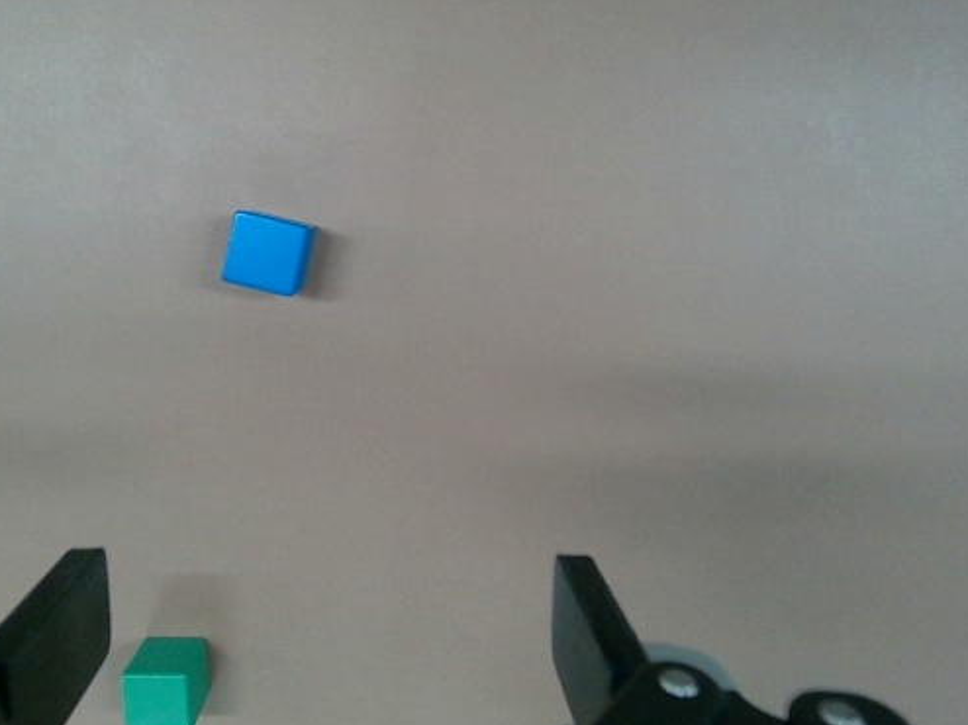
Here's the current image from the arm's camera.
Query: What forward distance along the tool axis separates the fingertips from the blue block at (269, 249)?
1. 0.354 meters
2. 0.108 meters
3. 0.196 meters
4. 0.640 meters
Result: 1
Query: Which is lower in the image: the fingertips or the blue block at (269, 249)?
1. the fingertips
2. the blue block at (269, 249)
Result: 1
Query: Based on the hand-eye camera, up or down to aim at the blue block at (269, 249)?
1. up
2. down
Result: 1
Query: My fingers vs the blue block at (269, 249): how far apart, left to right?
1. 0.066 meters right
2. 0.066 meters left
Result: 2
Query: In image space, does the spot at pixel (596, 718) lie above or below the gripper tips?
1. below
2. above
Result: 1
